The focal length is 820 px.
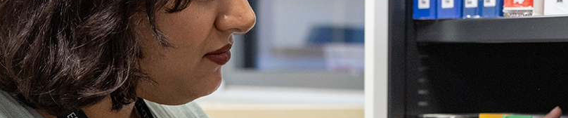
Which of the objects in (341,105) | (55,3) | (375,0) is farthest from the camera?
(341,105)

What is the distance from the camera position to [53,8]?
77 cm

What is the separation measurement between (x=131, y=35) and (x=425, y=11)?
312 millimetres

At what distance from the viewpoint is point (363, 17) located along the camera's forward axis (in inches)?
92.6

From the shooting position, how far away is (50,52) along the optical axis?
0.79 meters

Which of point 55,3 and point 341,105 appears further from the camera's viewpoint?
point 341,105

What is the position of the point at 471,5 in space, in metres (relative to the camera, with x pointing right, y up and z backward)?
(0.20, 0.06, -0.85)

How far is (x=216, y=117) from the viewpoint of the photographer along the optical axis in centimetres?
175

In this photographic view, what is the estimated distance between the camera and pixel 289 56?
2.61m

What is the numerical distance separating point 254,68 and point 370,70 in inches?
73.3

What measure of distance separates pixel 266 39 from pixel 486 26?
6.13 ft

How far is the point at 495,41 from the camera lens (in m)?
0.84

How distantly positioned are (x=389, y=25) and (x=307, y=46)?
164cm

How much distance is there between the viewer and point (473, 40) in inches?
33.4

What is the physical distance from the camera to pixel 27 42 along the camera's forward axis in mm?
784

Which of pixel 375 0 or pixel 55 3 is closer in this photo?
pixel 55 3

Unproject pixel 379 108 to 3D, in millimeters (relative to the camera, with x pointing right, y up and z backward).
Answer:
(106, -55, -907)

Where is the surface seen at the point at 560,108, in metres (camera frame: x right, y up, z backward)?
(0.33, -0.06, -0.94)

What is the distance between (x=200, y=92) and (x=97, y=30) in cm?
12

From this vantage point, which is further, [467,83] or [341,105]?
[341,105]

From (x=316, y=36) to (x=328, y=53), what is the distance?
69mm

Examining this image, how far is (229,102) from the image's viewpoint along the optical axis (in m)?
2.39

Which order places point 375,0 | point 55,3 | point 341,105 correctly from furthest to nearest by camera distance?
point 341,105, point 375,0, point 55,3
